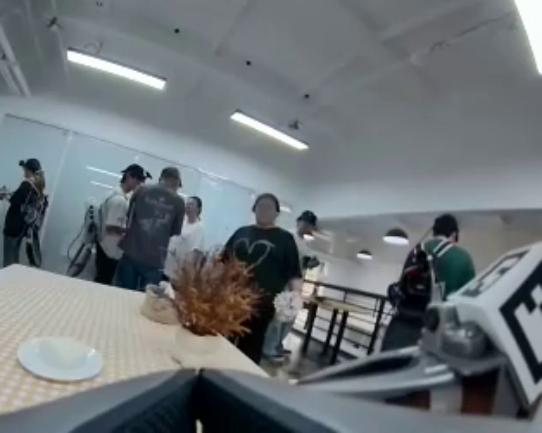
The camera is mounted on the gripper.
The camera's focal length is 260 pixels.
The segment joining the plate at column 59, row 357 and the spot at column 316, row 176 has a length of 5.22 m.
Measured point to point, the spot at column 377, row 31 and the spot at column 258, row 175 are 2.84 m apart.
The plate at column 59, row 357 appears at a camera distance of 0.31 m.
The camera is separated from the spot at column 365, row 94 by 3.74 m.
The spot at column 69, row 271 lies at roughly 1.88 m from the camera.
